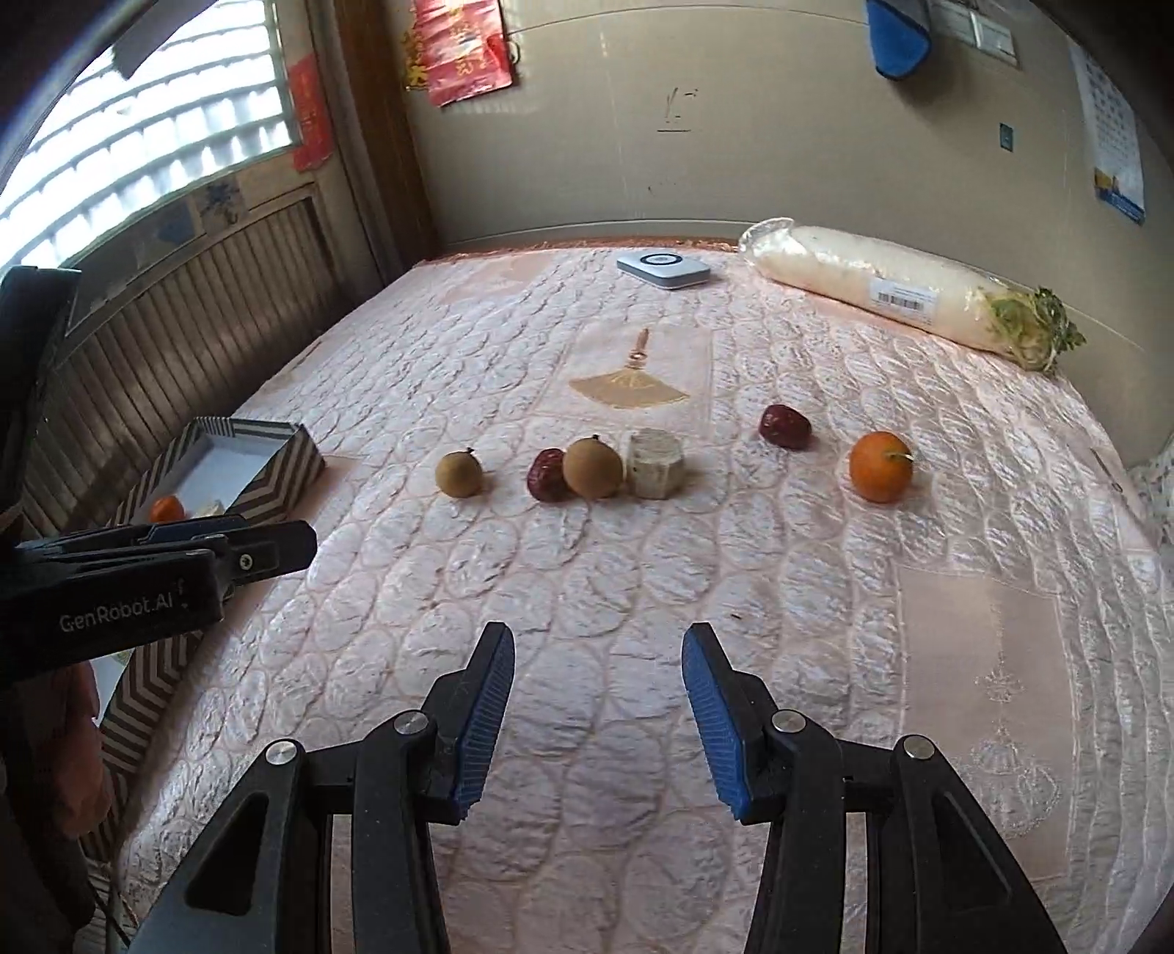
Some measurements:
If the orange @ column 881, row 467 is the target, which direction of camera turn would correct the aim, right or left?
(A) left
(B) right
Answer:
(B)
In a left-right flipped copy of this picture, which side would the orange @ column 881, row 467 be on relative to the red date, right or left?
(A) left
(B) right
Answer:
(A)
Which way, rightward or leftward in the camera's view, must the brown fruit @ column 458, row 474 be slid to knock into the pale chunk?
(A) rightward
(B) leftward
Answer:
(A)
